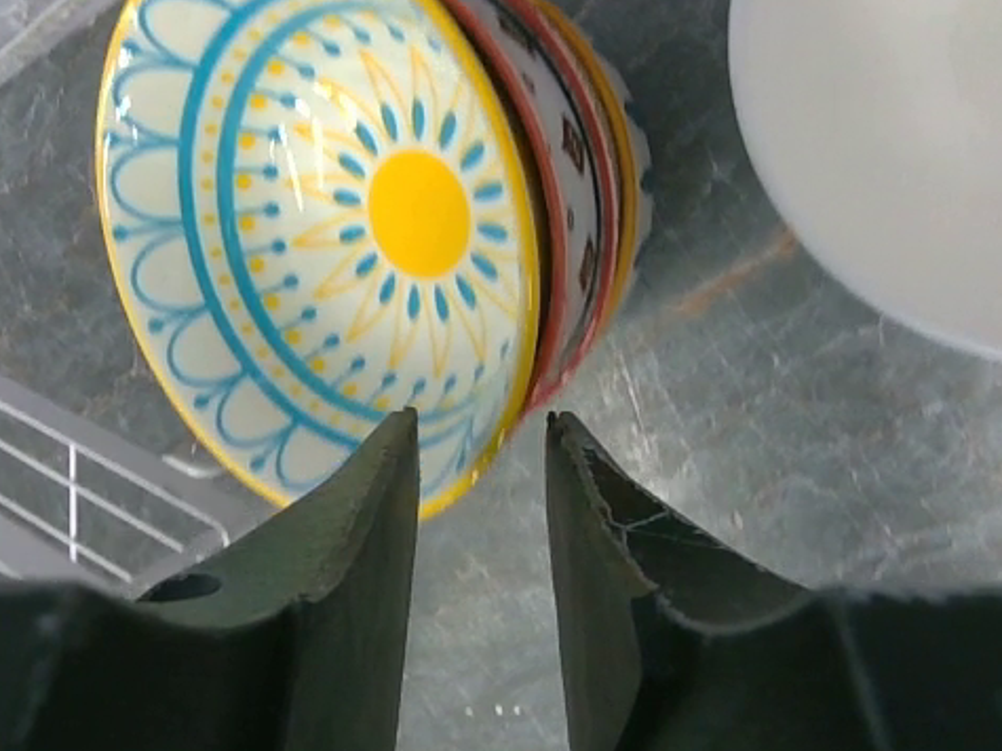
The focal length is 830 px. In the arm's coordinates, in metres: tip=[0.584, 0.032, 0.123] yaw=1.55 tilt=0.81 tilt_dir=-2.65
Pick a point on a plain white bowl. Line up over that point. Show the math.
Plain white bowl: pixel (1000, 70)
Going straight down, the gripper lands at: (491, 433)
Offset right in the image ~ 0.080 m
Offset up in the image ~ 0.069 m
Image right, in the arm's axes = (cos(yaw), sin(yaw)) = (cos(1.55), sin(1.55)) = (0.021, 1.000)
Image up, in the arm's axes = (-sin(yaw), cos(yaw)) = (-1.000, 0.021)
Move = offset right * image right + offset up * image up = 0.080 * (0.021, 1.000) + 0.069 * (-1.000, 0.021) = (-0.067, 0.081) m
New position = tip + move = (0.584, 0.032) + (-0.067, 0.081) = (0.517, 0.113) m
Length of the move = sqrt((-0.067)**2 + 0.081**2) = 0.105 m
Lined up before the move (within 0.02 m)? 0.105 >= 0.02, so no
